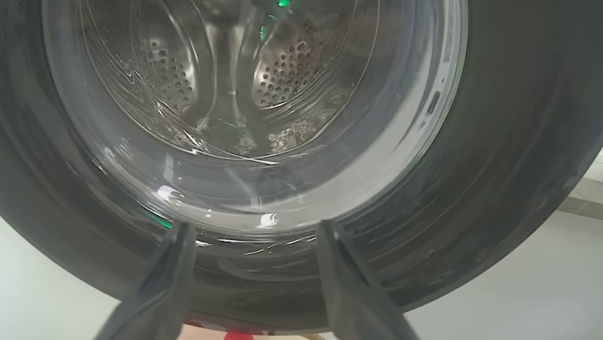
Is the surface at (483, 8) less than 12cm from the camera?
No

Check whether the distance from the camera to the surface at (71, 327) is below 24cm.
No

Next: the surface at (117, 156) or the surface at (566, 143), which is closer to the camera?
Comparing the surface at (117, 156) and the surface at (566, 143), the smaller distance from the camera belongs to the surface at (566, 143).

is the surface at (89, 146) further away than 19cm from cam
Yes

What's the camera depth reading for the surface at (450, 276) in cm?
The depth at the surface at (450, 276) is 35.2cm.

Judging from the image, how far is the surface at (483, 8) from the surface at (117, 156) in cm?
In the real scene, the surface at (483, 8) and the surface at (117, 156) are separated by 33.7cm, point to point.

For this image, determine the depth of the surface at (513, 307). I need it in cm.
From the viewpoint of this photo, the surface at (513, 307) is 98.7cm away.

